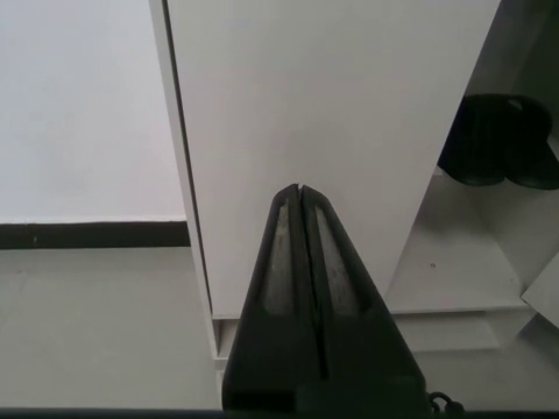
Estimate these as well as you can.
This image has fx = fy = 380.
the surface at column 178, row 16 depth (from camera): 0.22 meters
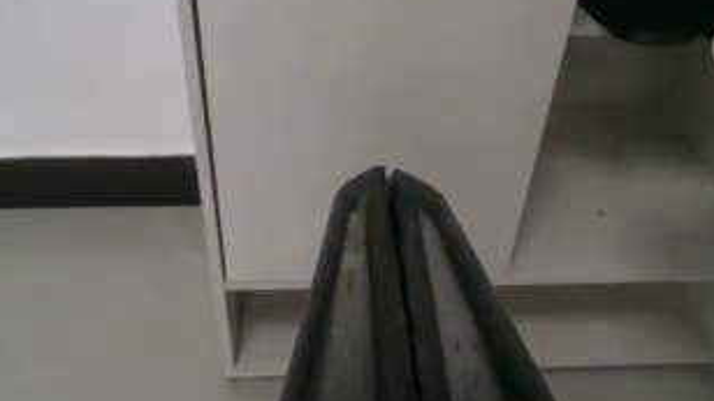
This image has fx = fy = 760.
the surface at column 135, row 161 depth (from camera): 0.76 meters
